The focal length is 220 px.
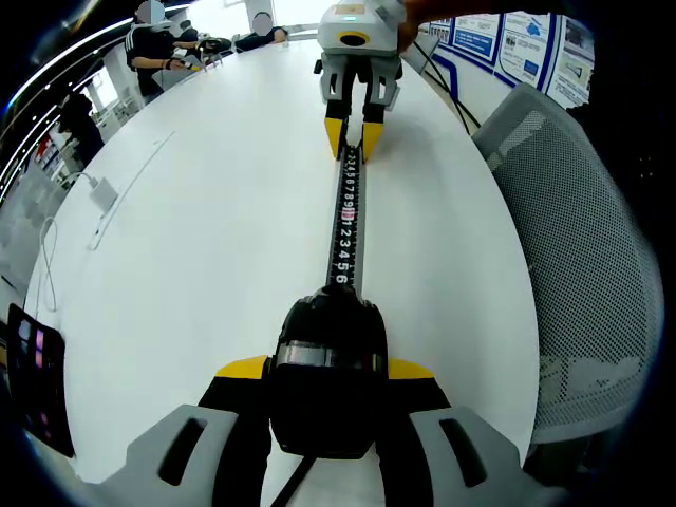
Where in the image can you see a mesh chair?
(577,264)

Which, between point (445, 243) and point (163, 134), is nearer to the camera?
point (445, 243)

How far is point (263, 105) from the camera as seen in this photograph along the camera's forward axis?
0.345 m

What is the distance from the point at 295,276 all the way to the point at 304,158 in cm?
15.3

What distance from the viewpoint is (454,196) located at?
22.2 cm

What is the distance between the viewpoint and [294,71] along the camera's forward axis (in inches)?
18.51

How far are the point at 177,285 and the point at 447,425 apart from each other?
22.1 cm

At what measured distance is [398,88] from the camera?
7.15 inches

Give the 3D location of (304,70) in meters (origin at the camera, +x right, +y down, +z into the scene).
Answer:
(-0.077, -0.538, 0.471)

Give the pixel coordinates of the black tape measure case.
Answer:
(329, 364)

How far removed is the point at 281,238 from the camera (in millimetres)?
204

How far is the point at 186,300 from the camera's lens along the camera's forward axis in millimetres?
166

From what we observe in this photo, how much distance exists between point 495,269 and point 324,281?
0.172 meters

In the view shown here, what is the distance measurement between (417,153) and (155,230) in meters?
0.344

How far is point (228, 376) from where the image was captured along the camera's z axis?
8.3cm

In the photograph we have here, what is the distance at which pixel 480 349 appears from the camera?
0.151 meters

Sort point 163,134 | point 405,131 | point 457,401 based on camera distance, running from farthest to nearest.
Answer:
point 163,134
point 405,131
point 457,401

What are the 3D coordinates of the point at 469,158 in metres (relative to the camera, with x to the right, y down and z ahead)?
(0.195, -0.140, 0.251)

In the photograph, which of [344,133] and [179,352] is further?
[344,133]
